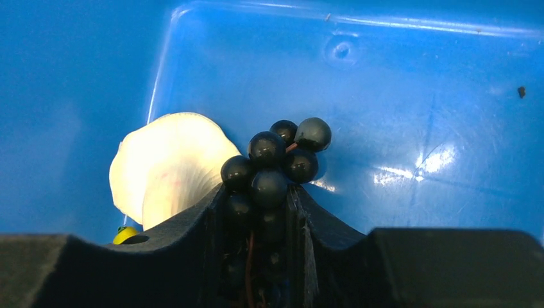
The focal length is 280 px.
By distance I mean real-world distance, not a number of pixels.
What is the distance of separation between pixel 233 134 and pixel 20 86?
104mm

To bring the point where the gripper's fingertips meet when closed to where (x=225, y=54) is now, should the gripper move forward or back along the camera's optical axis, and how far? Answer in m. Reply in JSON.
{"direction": "forward", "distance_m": 0.030}

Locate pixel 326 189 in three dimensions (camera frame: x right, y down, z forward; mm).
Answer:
(31, 19, 160)

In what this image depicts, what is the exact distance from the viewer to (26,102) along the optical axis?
0.415 feet

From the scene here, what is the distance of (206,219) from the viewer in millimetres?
96

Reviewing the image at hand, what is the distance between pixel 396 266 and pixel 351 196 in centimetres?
12.7

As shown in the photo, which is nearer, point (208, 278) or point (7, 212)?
point (208, 278)

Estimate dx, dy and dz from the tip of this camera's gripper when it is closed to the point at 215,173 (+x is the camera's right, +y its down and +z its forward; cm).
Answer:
(-2.3, -0.8, 0.5)

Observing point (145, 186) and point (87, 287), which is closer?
point (87, 287)

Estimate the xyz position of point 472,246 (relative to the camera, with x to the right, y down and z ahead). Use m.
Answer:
(0.024, 0.011, 0.033)

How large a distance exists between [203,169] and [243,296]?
68mm

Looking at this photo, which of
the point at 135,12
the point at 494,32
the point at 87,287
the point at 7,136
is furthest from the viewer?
the point at 135,12

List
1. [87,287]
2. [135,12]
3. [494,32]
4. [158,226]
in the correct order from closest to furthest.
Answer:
[87,287]
[158,226]
[494,32]
[135,12]

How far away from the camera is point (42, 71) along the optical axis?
0.424 ft

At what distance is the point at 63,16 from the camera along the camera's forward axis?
13.2 centimetres

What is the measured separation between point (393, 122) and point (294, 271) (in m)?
0.098

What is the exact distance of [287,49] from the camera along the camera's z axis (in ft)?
0.559

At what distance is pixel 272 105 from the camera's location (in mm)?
171

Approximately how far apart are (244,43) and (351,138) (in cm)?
9.0

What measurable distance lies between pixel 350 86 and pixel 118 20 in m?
0.138

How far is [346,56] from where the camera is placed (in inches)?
6.38

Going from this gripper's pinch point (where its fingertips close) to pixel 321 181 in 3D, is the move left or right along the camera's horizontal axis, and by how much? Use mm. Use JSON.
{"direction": "right", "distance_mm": 37}

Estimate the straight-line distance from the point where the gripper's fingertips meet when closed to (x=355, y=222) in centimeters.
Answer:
5.8

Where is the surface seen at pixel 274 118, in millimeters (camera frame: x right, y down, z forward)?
(2, -23, 170)

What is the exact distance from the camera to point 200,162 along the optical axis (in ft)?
0.514

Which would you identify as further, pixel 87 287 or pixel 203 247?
pixel 203 247

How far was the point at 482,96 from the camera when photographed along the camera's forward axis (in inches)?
5.70
